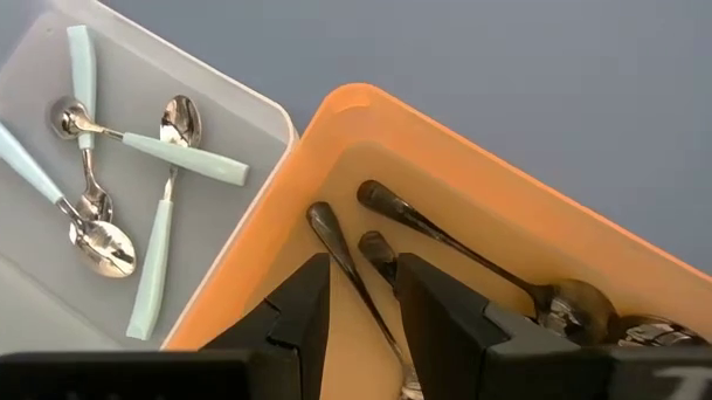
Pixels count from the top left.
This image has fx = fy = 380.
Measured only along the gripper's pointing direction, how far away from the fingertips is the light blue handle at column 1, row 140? 16.3 cm
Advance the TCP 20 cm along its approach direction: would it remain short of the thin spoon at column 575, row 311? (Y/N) N
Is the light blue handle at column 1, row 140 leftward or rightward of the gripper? Left
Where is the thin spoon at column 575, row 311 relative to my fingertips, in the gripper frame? Right by 12.0 cm, down by 6.9 cm and forward by 7.9 cm
